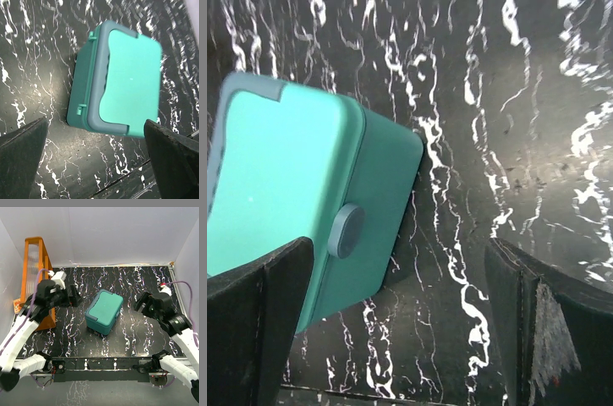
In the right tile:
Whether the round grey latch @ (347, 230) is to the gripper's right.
No.
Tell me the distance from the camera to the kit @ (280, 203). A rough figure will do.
About 272 millimeters.
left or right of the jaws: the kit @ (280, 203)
Left.
